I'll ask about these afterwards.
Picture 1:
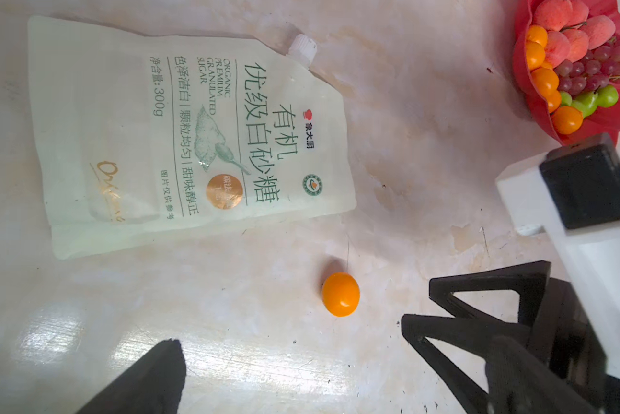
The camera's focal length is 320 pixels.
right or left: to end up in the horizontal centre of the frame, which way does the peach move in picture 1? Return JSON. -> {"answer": "left"}
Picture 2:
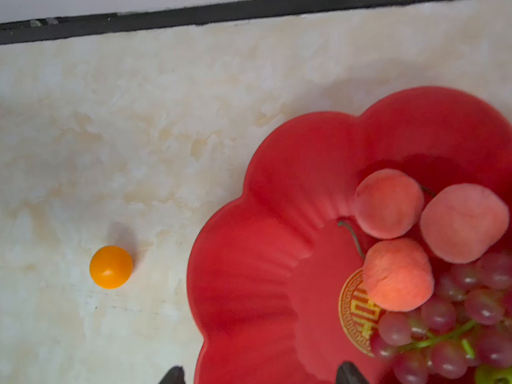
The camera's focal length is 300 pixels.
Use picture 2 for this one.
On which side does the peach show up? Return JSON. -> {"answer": "right"}
